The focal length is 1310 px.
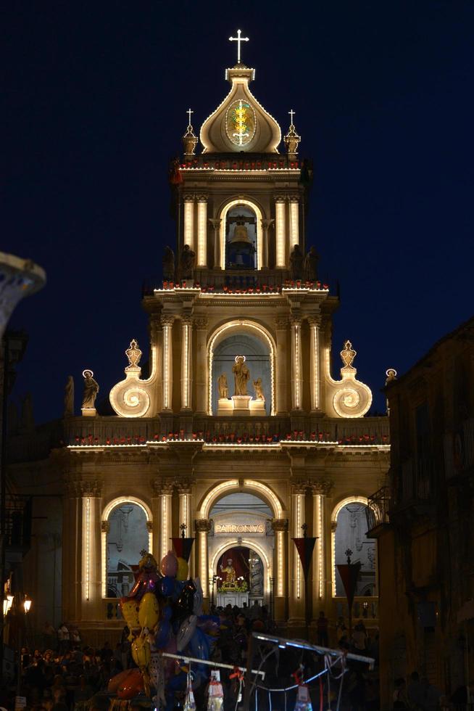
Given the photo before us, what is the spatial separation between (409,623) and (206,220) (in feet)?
94.4

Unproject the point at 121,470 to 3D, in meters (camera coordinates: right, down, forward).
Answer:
(-4.84, 4.81, 54.78)

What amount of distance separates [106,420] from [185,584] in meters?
32.3

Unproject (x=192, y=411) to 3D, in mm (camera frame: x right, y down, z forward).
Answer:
(-1844, 2324, 54156)

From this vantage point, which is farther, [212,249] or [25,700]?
[212,249]

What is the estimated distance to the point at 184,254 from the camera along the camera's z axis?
55.3 metres

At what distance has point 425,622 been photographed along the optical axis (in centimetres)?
2981

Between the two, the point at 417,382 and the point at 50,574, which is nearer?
the point at 417,382

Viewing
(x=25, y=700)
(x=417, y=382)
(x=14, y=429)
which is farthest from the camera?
(x=14, y=429)

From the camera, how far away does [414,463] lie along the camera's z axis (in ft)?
101

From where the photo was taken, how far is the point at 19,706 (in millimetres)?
21234

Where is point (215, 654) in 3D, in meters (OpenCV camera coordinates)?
(-0.49, 6.89, 30.25)

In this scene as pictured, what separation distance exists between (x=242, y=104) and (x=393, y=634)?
105 feet

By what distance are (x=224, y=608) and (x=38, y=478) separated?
13183 millimetres

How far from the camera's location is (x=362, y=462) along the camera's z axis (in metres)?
55.0

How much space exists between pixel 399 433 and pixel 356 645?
848cm

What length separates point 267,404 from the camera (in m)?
57.8

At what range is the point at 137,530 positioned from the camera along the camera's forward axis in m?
59.3

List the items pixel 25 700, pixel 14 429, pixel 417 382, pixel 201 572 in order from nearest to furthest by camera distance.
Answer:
pixel 25 700 → pixel 417 382 → pixel 201 572 → pixel 14 429

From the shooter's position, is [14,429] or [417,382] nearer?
[417,382]

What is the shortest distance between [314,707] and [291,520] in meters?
24.1

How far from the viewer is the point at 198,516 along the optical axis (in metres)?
54.2

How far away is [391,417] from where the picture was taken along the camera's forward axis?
1368 inches
